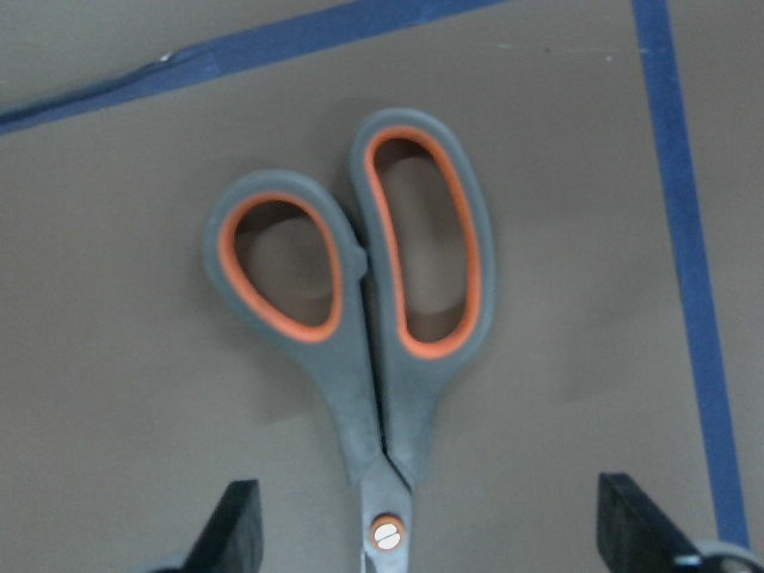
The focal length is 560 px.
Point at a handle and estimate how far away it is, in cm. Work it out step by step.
Location: (418, 369)
Edges: (377, 299), (495, 284)
Size in pixels = √((495 − 377)² + (299 − 284)²) = 119 px
Actual size ≈ 3.5 cm
Distance from the camera = focal length × actual size / size in pixels = 560 × 3.5 / 119 = 16.5 cm
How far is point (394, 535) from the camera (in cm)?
17.0
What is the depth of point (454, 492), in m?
0.17
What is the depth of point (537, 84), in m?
0.16
